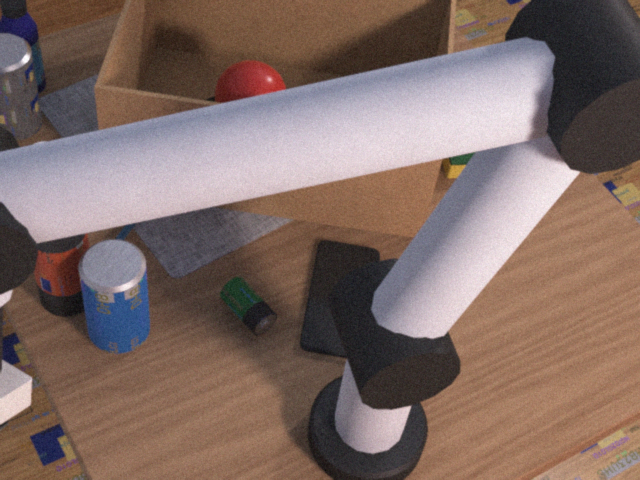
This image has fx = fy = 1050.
(1) Tell which is farther away: pixel [444, 71] or the battery @ [248, 305].
Solution: battery @ [248, 305]
(2) Find the depth of the can @ [115, 295]. Give it in centimeters. Digits only.
Solution: 103.3
(3) Where along the depth axis is pixel [571, 127], counting from the camera? Give it in centimeters. Digits only.
Solution: 67.9
(4) camera to pixel [602, 428] longer than camera to pixel [432, 15]? True or false?
Solution: False
